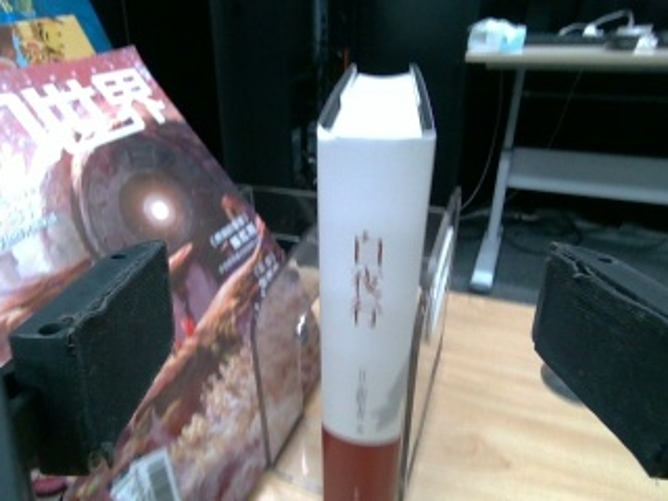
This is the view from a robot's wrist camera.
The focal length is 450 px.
Depth check: is point column 485, row 203 in front of point column 646, row 153 from the camera's point of view?
No.
Depth check: is point column 328, row 464 in front of point column 564, row 213 from the camera's point of view?
Yes.
Depth check: is point column 174, row 88 in front of point column 332, row 431 from the camera's point of view?
No.
What is the depth value of point column 339, row 36? (in metres) Roughly is fine.
The camera is 1.8 m from point column 339, row 36.
